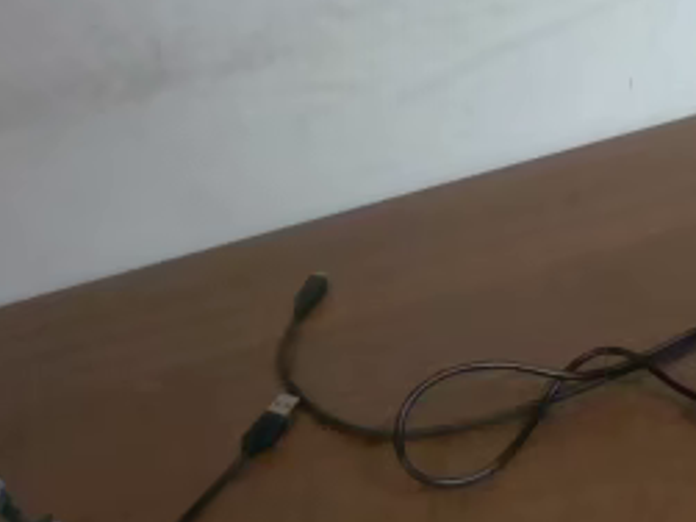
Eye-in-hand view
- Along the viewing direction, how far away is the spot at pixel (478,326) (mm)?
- Roughly 455 mm from the viewpoint.
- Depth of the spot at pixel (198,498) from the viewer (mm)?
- Its depth is about 411 mm.
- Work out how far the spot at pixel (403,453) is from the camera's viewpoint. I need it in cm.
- Estimated at 38.8 cm.
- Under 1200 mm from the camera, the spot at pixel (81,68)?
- yes
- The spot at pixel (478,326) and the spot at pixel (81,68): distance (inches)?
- Somewhere around 12.4 in.
